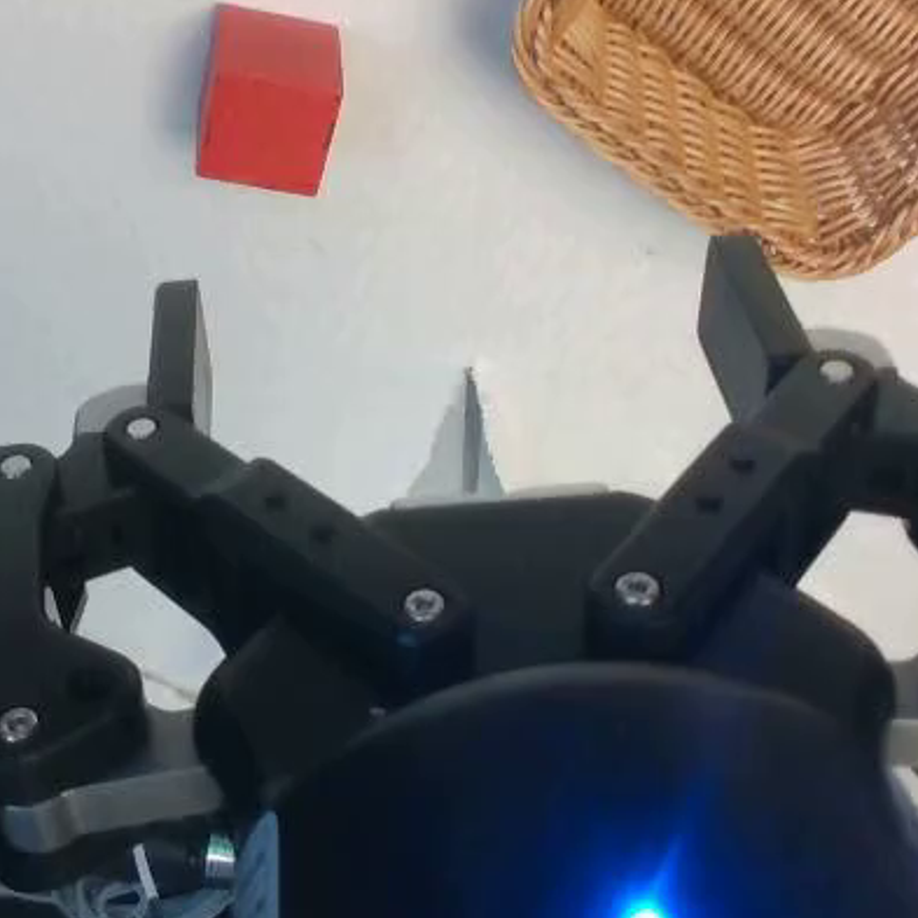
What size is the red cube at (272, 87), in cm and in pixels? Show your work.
Actual size ≈ 6.5 cm
Edges: (254, 186), (285, 18)
Size in the image = √((285 − 254)² + (186 − 18)²) = 171 px
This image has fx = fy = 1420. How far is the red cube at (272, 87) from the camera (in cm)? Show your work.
Distance from the camera = focal length × actual size / size in the image = 1420 × 6.5 / 171 = 54.0 cm
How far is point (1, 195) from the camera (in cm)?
62.3
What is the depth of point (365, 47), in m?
0.573
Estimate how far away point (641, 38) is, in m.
0.554
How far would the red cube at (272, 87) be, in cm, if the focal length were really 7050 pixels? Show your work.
Distance from the camera = focal length × actual size / size in the image = 7050 × 6.5 / 171 = 268.0 cm
